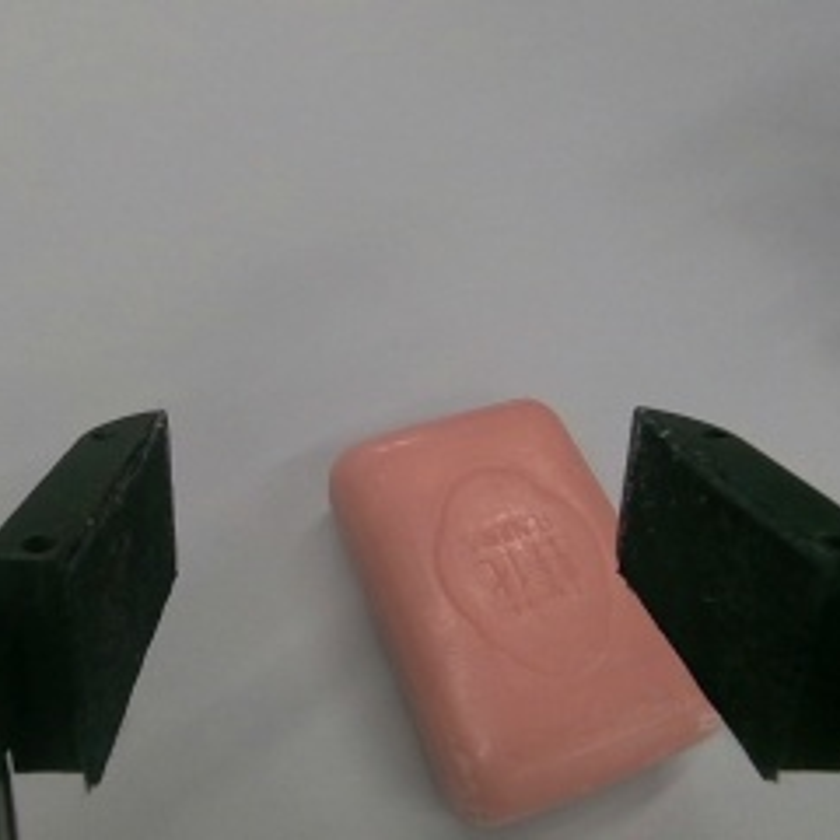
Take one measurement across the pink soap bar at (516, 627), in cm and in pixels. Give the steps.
Actual size ≈ 7.5 cm
Opposite edges: (417, 428), (597, 788)
Size in the image = √((597 - 417)² + (788 - 428)²) = 402 px
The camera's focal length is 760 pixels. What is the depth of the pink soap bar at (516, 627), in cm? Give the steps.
Distance from the camera = focal length × actual size / size in the image = 760 × 7.5 / 402 = 14.2 cm
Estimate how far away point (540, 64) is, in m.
0.28
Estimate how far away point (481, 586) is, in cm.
14.4
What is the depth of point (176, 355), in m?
0.20
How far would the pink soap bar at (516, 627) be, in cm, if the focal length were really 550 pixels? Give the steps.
Distance from the camera = focal length × actual size / size in the image = 550 × 7.5 / 402 = 10.3 cm
